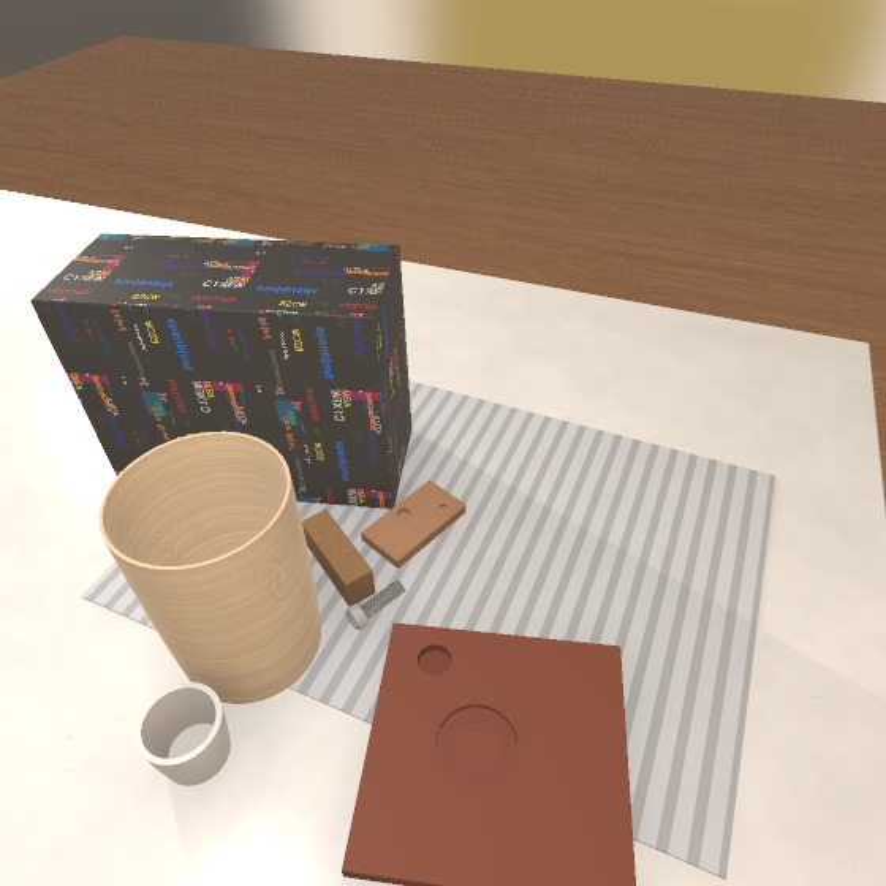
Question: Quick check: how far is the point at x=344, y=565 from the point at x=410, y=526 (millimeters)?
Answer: 76

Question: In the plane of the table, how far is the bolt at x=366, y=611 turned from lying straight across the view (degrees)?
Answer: 41

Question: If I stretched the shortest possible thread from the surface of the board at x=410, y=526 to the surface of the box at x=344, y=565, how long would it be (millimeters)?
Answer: 17

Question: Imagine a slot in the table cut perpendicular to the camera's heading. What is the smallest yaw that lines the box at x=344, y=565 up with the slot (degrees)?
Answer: 55

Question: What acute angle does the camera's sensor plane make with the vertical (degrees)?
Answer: 43

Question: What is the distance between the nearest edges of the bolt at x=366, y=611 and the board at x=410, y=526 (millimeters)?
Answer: 19

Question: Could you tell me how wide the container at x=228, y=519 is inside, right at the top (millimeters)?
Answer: 105

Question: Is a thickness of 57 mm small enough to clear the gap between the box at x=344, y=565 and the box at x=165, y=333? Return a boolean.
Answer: false

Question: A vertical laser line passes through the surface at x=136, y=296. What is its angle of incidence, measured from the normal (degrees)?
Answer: 1

